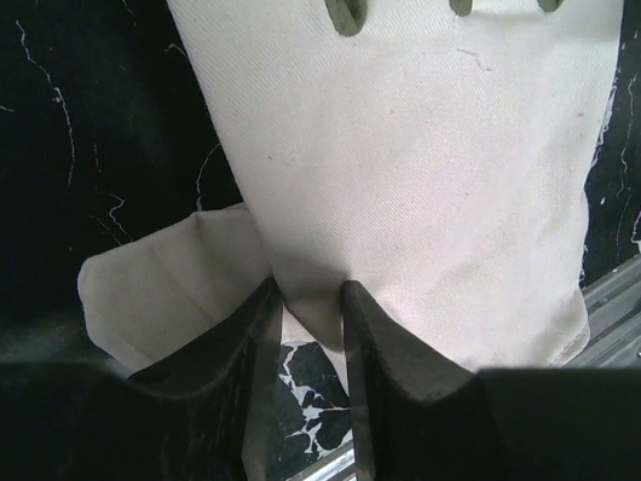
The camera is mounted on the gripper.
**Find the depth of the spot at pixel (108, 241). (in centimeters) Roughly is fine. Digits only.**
13

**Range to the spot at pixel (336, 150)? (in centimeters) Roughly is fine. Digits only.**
13

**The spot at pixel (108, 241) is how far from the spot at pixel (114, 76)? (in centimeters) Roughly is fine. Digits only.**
4

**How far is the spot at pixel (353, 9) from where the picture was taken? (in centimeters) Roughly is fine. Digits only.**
11

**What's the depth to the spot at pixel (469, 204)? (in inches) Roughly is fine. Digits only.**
6

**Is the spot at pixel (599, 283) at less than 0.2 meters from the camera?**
no

